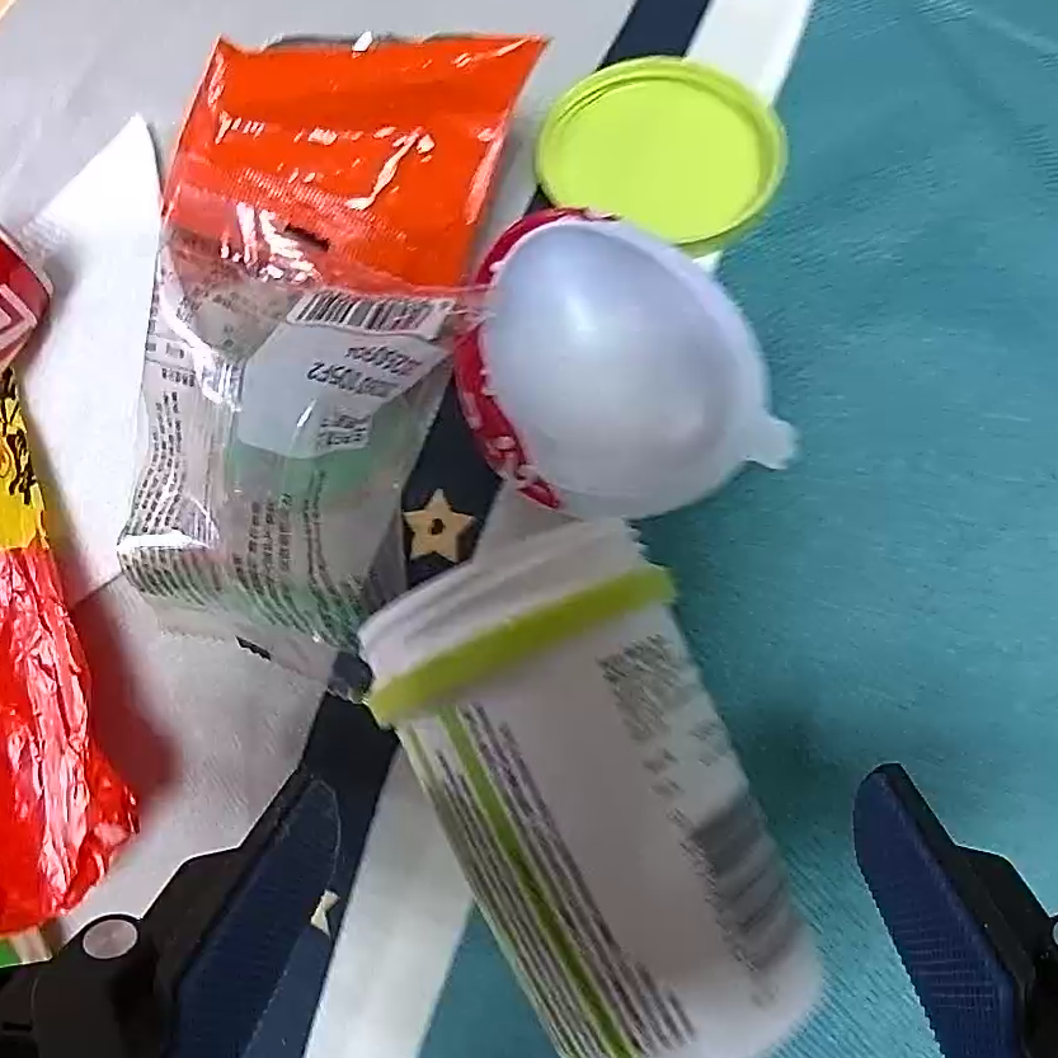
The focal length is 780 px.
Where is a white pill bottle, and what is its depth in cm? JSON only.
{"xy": [540, 690], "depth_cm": 10.7}
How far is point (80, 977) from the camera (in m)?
0.06
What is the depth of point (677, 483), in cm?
14.0
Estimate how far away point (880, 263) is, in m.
0.16
